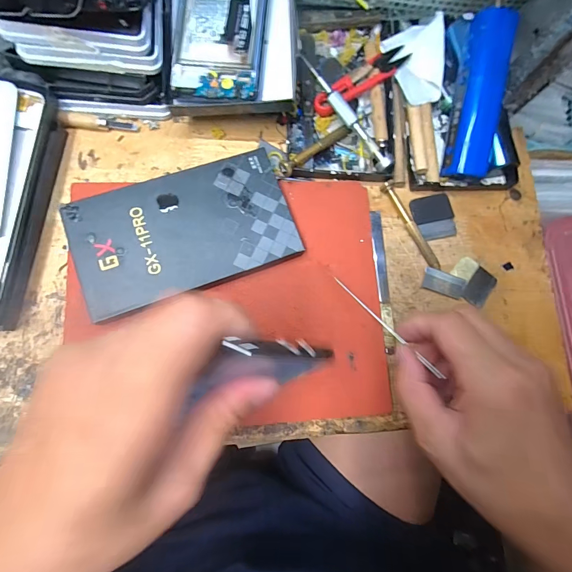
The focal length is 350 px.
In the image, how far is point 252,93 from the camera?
27.3cm

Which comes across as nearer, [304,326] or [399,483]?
[304,326]

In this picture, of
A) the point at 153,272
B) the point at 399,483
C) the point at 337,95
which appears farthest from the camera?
the point at 399,483

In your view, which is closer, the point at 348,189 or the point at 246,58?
the point at 246,58

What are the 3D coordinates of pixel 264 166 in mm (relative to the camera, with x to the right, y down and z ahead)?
(-18, -101, 297)

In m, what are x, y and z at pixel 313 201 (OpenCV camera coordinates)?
(0.025, -0.075, 0.312)

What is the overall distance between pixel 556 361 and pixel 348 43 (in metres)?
0.357

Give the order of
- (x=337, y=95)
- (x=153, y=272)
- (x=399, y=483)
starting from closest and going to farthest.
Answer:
(x=153, y=272) → (x=337, y=95) → (x=399, y=483)

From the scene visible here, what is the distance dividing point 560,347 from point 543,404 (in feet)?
0.604

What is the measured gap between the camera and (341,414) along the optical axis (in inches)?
11.30

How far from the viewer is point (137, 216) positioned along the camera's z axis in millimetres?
278

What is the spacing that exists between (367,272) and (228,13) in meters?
0.237

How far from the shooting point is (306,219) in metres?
0.309

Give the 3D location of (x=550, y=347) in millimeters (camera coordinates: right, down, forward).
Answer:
(240, 56, 317)

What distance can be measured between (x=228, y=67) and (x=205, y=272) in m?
0.162

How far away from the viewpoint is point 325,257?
12.01 inches

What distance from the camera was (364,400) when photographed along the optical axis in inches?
11.31

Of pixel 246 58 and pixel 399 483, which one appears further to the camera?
pixel 399 483

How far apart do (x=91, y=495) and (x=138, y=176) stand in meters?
0.255

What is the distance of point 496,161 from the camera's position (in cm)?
32.0

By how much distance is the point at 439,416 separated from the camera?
203 millimetres

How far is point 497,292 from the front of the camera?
32.1 centimetres

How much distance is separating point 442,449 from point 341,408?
9.9 centimetres
